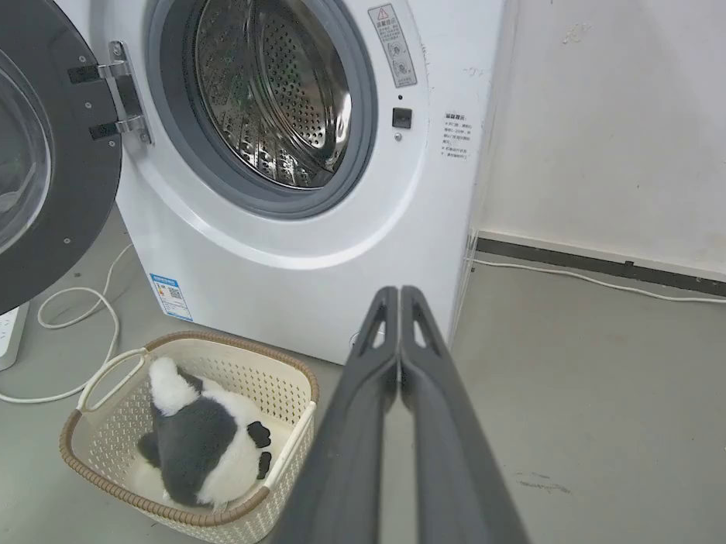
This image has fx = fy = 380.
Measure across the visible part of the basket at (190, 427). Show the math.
Actual span ~ 26.0 cm
Endpoints: (151, 517), (231, 338)
Apparent span = sqrt((231 - 151)**2 + (517 - 338)**2) = 196 px
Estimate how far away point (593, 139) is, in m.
0.857
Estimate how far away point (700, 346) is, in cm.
81.9
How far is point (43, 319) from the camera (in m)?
0.844
